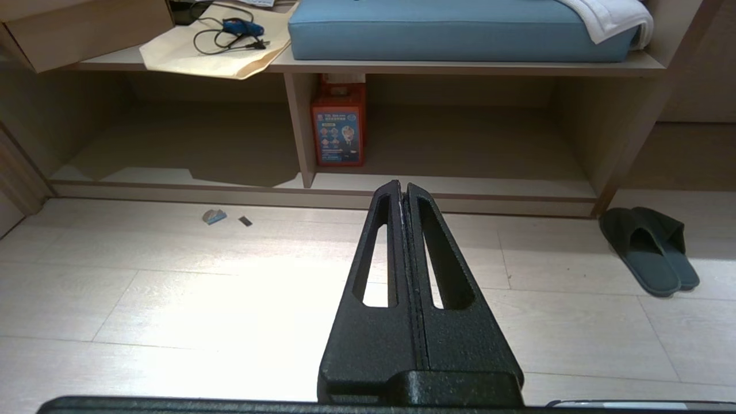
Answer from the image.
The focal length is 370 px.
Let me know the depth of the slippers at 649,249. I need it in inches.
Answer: 36.3 inches
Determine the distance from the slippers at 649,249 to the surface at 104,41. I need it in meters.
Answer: 1.412 meters
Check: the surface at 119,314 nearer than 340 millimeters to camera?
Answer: no
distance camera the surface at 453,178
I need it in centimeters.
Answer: 107.6 centimeters
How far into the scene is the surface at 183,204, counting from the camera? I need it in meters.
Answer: 1.125 meters
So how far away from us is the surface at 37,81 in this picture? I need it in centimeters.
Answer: 106.6 centimeters
